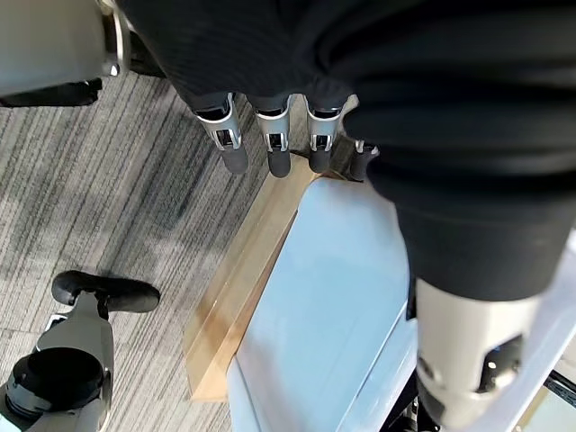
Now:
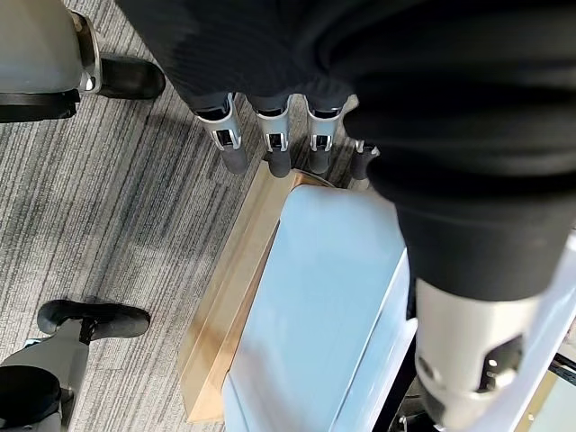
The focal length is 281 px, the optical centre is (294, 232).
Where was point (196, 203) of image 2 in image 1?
[214, 187]
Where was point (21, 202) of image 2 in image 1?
[45, 170]
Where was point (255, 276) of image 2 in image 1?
[268, 263]
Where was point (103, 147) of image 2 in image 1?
[130, 123]
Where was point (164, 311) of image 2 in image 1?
[173, 291]
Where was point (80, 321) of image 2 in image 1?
[94, 294]
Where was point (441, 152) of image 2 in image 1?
on the gripper
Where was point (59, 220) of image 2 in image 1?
[81, 192]
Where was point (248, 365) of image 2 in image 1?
[257, 348]
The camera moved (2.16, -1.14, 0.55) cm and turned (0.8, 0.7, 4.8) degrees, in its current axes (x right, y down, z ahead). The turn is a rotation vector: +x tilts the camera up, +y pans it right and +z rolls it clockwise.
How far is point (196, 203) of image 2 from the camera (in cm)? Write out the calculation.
In image 1: (214, 187)
Lens distortion: small
Without the rotation = (214, 187) rotated by (-0.8, -0.7, -4.8) degrees = (207, 198)
Parallax in x = 207 - 196 = 11 px
Pixels from centre = 207 - 294 = -87 px
Depth = (focal length * move right - pixels from centre * move ahead) / parallax = (281 * 2.16 - (-87) * 0.55) / 11 = (606.96 - (-47.85)) / 11 = 654.81 / 11 = 59.5 cm
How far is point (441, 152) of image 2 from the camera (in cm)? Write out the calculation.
In image 1: it moves with the camera, so can't triangulate
Depth by eye ≈ 5.2 cm
